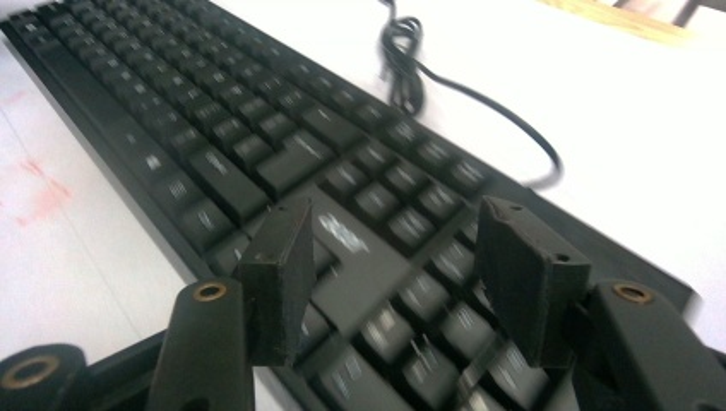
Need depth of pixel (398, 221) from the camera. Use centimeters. 15.2
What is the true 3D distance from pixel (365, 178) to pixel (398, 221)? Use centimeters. 2.7
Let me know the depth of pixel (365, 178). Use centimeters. 16.7
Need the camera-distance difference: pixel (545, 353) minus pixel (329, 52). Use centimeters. -20.2
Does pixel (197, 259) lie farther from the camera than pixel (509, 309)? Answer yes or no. yes
